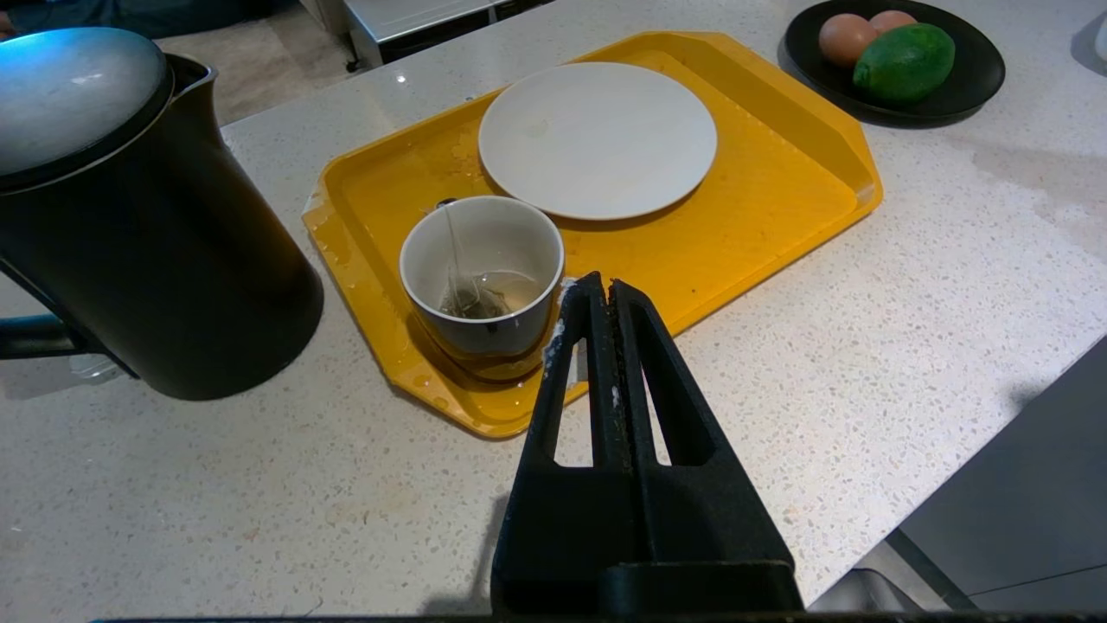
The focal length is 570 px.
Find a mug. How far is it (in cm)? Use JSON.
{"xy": [481, 259], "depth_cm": 35.6}
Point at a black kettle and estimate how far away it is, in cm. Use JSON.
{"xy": [147, 252], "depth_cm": 28.1}
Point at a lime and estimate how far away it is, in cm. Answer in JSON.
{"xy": [904, 63], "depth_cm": 48.0}
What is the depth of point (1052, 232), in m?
0.440
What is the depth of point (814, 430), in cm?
35.2
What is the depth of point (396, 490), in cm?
33.4
